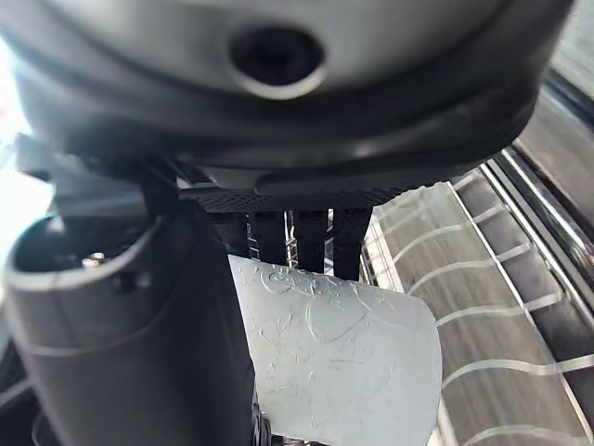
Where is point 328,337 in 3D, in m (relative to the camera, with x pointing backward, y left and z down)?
(-0.099, -0.011, 0.037)

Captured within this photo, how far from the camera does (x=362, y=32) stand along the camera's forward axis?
0.140 feet

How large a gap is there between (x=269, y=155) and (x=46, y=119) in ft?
0.128

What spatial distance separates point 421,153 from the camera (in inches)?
2.37

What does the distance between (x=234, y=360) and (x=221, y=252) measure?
0.025 meters

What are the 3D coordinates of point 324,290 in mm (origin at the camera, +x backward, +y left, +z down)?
(-109, -11, 22)

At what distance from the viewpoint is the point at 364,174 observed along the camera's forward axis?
64 mm

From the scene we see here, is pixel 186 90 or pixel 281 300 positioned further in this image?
pixel 281 300

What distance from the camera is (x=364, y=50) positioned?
4.5cm

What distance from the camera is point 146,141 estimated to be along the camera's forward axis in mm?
51

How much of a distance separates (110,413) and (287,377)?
0.055 m

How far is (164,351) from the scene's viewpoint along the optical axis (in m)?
0.049

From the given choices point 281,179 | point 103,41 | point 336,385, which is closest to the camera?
point 103,41

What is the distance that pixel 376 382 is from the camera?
0.322 feet

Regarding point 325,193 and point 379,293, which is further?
point 379,293

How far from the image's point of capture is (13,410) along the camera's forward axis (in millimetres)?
176

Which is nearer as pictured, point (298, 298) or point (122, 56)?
point (122, 56)

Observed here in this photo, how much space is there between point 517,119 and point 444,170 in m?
0.017

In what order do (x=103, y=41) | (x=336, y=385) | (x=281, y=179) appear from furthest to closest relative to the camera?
(x=336, y=385), (x=281, y=179), (x=103, y=41)

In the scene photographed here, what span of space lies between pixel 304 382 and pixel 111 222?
7.6cm

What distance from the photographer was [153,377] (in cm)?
4.9

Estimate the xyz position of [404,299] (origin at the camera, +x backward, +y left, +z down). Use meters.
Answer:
(-0.111, -0.043, 0.026)

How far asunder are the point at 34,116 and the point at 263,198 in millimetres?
47
